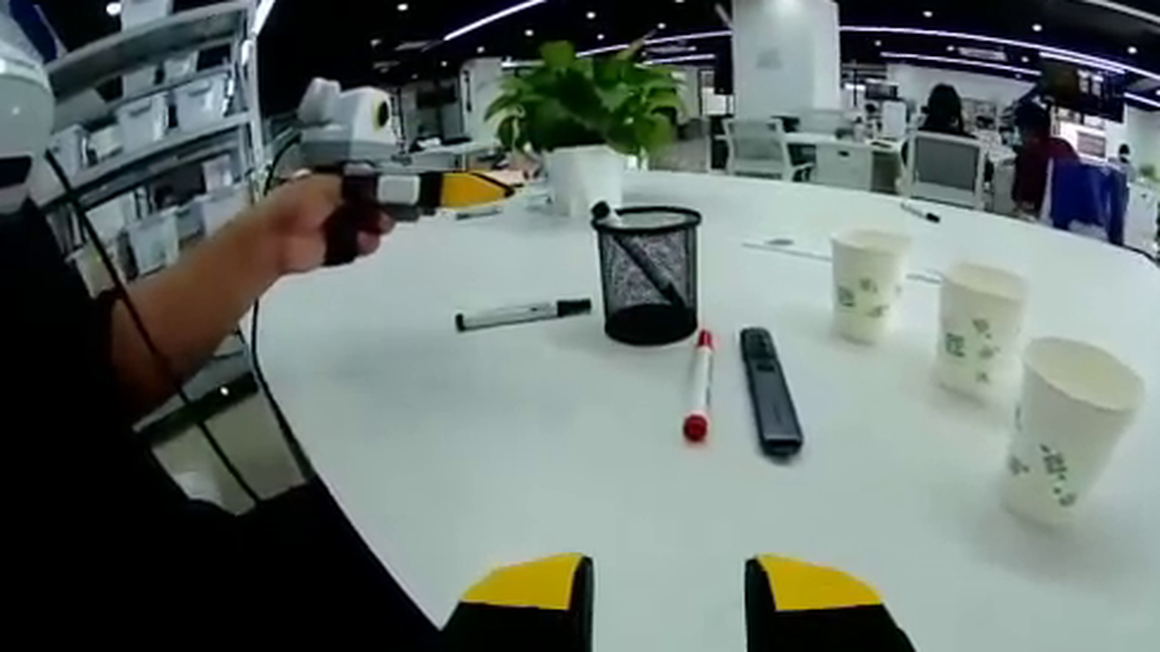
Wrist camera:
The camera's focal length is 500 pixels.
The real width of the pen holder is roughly 0.075 m.
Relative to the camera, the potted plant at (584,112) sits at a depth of 0.773 m.
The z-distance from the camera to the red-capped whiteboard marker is 0.287 m.
